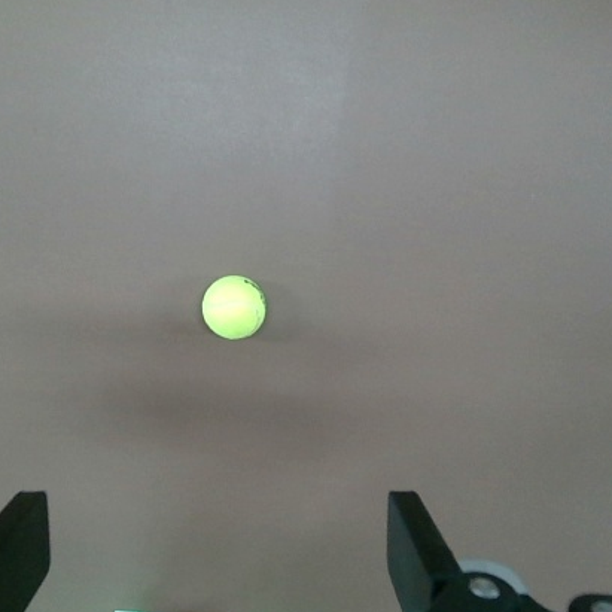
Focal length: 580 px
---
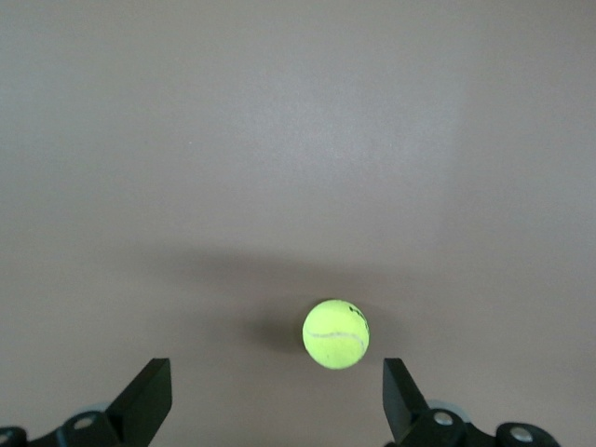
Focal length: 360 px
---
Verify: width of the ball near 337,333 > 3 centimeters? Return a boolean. True
